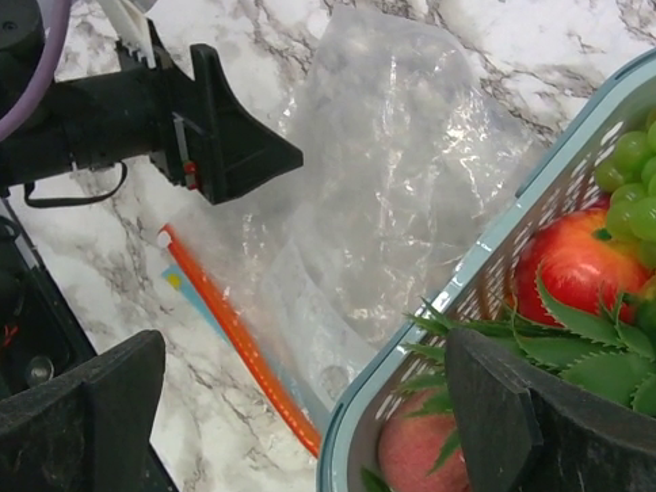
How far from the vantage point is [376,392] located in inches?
9.25

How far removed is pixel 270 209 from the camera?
46.7cm

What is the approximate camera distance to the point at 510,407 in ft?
0.317

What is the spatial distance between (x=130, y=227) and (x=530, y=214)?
1.231ft

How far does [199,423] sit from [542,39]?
0.422 m

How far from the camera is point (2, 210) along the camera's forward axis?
54.9cm

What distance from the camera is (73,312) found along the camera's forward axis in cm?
49.2

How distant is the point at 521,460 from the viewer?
9.1 cm

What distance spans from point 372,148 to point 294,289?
136 millimetres

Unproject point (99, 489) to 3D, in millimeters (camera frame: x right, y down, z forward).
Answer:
(-45, 48, 101)

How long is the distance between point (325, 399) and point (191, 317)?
5.44 inches

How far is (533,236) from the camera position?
0.280 metres

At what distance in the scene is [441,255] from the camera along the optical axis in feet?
1.366

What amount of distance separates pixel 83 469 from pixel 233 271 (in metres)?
0.366

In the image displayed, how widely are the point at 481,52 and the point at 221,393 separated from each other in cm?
35.8

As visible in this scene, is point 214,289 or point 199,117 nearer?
point 199,117

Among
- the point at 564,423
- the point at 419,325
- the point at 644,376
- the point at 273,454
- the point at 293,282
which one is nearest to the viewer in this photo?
the point at 564,423

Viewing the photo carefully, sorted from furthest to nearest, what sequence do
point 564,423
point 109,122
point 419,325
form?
1. point 109,122
2. point 419,325
3. point 564,423

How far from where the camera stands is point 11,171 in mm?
308

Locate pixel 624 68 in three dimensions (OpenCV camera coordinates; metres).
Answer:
(0.135, -0.081, 0.246)

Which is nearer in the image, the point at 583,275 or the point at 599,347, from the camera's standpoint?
the point at 599,347

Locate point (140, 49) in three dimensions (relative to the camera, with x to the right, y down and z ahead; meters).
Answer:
(-0.119, -0.124, 0.343)

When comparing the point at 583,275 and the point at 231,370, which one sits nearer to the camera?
the point at 583,275
